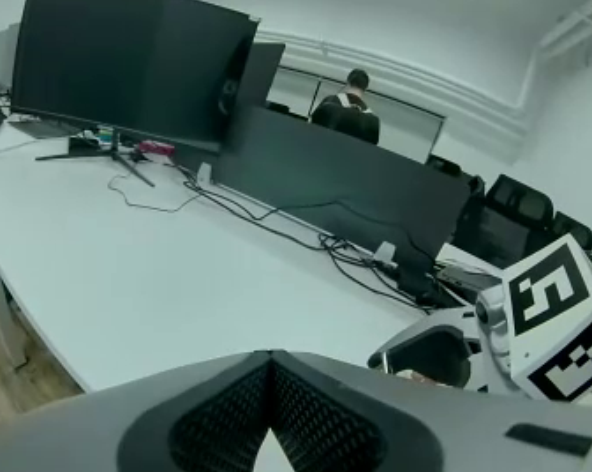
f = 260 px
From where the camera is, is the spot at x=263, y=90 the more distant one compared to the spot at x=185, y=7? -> Yes.
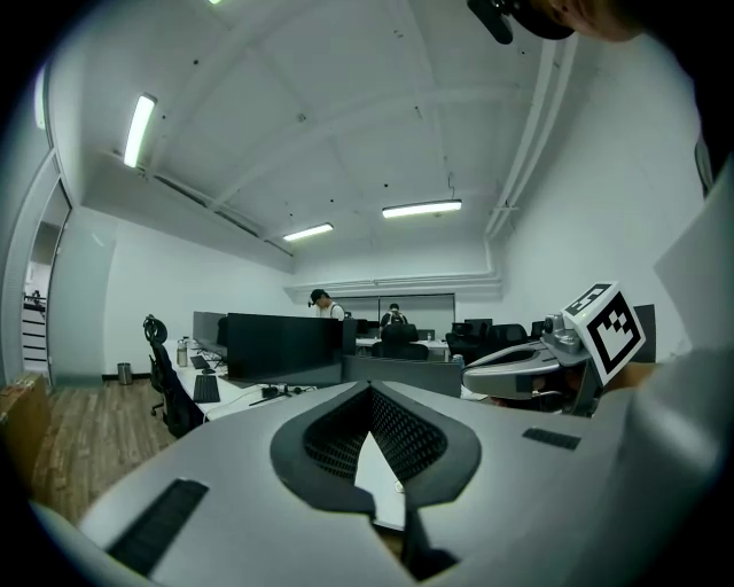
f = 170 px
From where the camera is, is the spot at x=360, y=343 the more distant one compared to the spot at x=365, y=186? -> Yes.
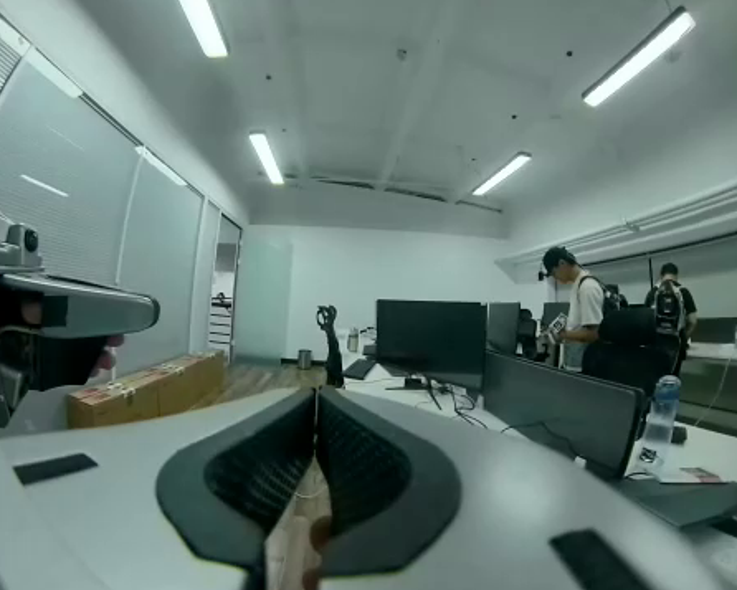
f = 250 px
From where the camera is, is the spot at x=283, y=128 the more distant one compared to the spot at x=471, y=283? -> No.
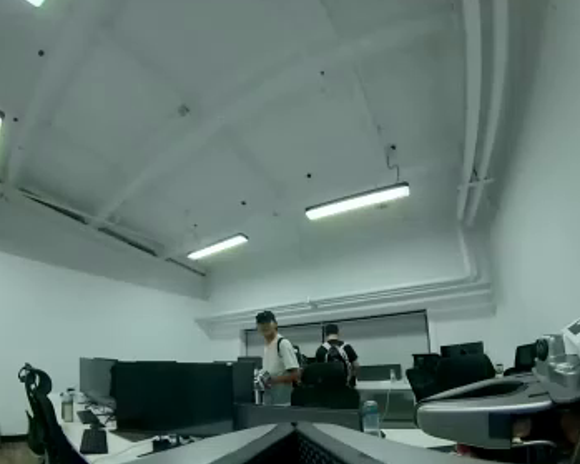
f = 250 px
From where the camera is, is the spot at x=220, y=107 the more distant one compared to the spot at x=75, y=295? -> No.
